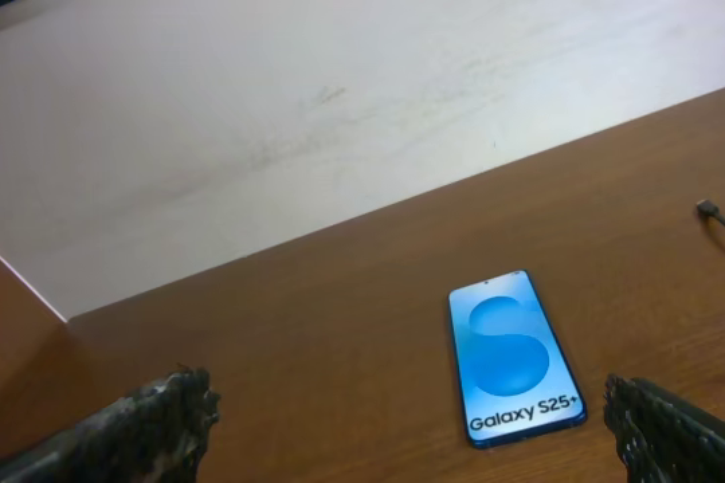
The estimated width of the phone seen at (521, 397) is 7.5 cm.
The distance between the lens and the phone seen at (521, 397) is 28.6 cm.
